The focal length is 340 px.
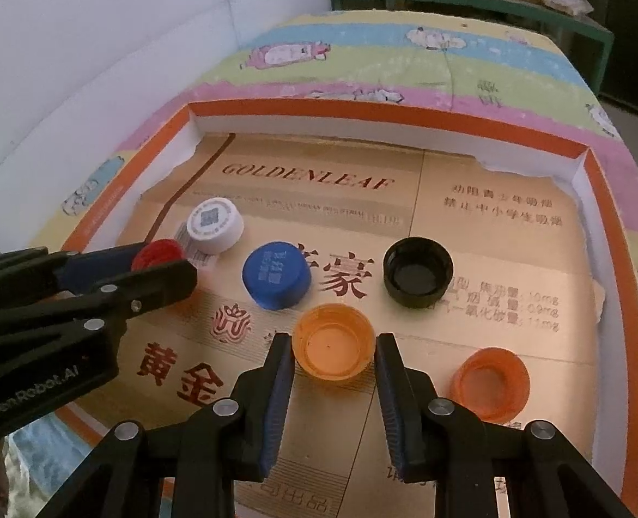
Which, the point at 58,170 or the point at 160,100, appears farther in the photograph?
the point at 160,100

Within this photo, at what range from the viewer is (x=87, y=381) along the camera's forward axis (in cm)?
7.3

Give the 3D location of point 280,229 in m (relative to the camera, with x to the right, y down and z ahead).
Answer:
(-0.020, -0.015, 0.176)

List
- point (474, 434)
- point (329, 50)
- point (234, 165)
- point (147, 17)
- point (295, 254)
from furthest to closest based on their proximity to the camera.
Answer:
point (329, 50) > point (147, 17) > point (234, 165) > point (295, 254) > point (474, 434)

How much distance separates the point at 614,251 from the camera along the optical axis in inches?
4.74

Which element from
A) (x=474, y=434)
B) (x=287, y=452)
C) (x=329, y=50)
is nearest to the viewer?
(x=474, y=434)

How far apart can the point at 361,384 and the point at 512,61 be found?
0.415 meters

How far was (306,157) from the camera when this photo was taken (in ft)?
0.712

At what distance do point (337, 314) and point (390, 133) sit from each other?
13.9cm

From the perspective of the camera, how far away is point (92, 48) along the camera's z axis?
0.227 m

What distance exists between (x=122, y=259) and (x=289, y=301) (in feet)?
0.296

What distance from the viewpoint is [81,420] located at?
116mm

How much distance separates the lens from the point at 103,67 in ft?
0.816

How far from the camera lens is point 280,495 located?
0.346 feet

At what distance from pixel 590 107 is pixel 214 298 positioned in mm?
399

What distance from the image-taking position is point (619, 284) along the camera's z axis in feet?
0.368

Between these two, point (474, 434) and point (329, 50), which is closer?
point (474, 434)

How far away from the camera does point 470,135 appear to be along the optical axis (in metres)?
0.188

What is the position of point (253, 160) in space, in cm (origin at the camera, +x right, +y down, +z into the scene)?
(-4.6, -6.8, 22.4)

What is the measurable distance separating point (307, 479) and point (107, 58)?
1.264 ft

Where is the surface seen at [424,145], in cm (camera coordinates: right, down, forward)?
(6.9, -7.5, 20.5)

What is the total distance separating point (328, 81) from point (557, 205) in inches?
9.28

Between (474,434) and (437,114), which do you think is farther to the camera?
(437,114)
